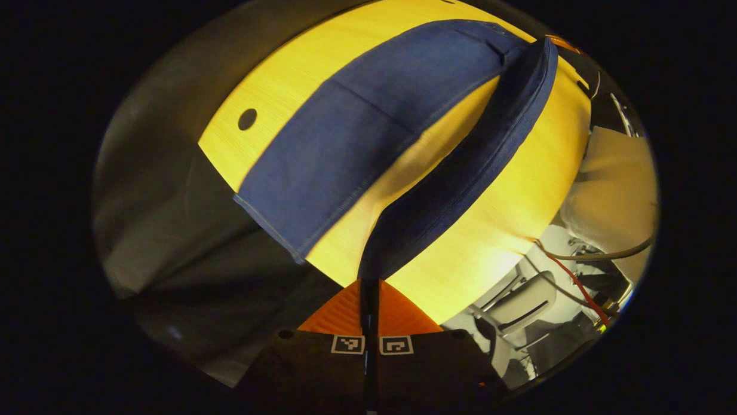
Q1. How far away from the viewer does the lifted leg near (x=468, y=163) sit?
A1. Its depth is about 9.6 inches.

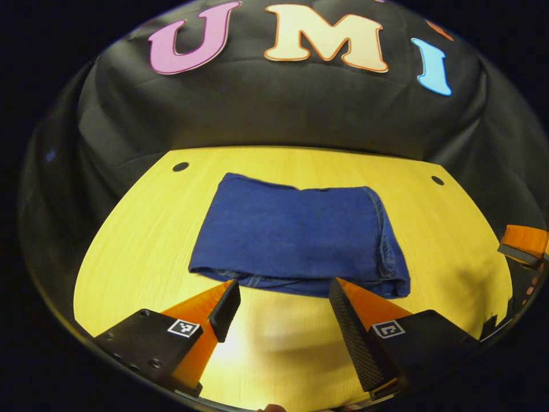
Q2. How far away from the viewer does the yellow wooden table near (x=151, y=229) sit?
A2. Its depth is about 12.7 inches.

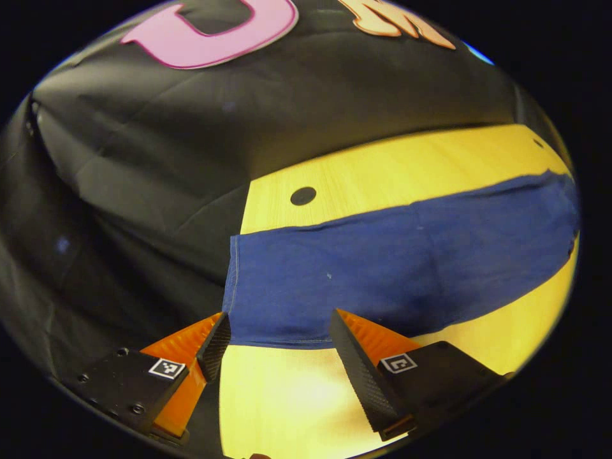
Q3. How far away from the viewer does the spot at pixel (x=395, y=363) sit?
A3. Its depth is about 2.5 inches.

